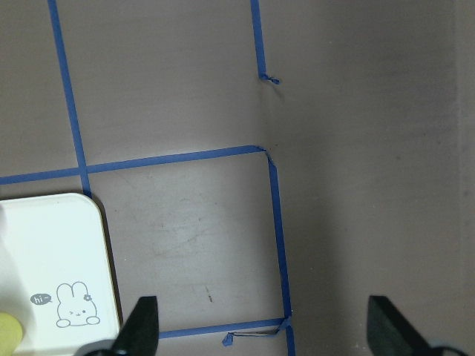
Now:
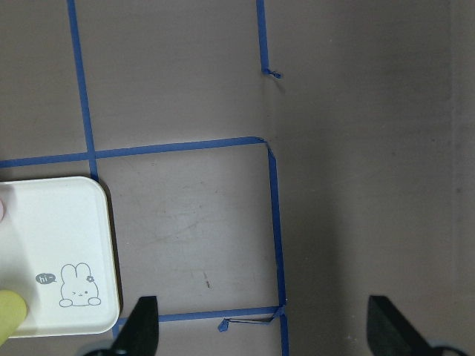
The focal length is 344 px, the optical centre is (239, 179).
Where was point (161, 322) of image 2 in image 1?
[163, 339]
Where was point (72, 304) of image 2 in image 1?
[70, 324]
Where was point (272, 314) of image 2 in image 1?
[277, 326]
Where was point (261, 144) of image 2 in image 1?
[261, 153]
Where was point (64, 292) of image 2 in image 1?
[60, 312]
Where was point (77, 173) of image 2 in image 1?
[68, 189]
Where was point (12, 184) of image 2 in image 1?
[1, 203]
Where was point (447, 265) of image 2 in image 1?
[455, 270]
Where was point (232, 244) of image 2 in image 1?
[234, 257]
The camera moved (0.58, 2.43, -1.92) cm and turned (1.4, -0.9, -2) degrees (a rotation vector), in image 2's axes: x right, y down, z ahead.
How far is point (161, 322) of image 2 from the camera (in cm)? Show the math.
In image 1: (163, 339)
Lens distortion: small
Corrected for the turn = (163, 339) rotated by (-1.4, 0.9, 2) degrees = (162, 346)
Parallax in y = 346 - 322 = 24 px
Pixels from centre = 346 - 179 = 167 px
Depth = (focal length * move down - pixels from centre * move ahead) / parallax = (344 * 2.43 - 167 * (-1.92)) / 24 = (835.92 - (-320.64)) / 24 = 1156.56 / 24 = 48.2 cm
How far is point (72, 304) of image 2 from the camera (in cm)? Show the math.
In image 1: (70, 324)
Lens distortion: small
Corrected for the turn = (70, 324) rotated by (-1.4, 0.9, 2) degrees = (70, 327)
Parallax in y = 327 - 304 = 23 px
Pixels from centre = 327 - 179 = 148 px
Depth = (focal length * move down - pixels from centre * move ahead) / parallax = (344 * 2.43 - 148 * (-1.92)) / 23 = (835.92 - (-284.16)) / 23 = 1120.08 / 23 = 48.7 cm
